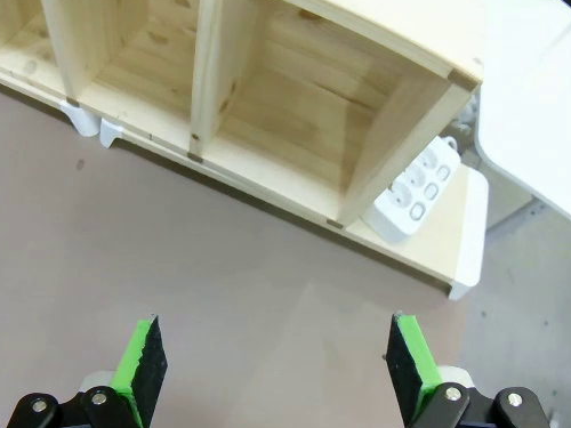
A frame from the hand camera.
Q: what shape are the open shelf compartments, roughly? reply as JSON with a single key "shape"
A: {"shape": "rectangular"}
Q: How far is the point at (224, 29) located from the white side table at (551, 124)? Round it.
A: 87 cm
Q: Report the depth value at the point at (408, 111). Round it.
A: 37 cm
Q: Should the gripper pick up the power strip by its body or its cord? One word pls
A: Body
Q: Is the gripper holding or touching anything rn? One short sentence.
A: No, the jaws are open with nothing between them.
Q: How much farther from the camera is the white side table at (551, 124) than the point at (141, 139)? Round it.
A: 34 cm
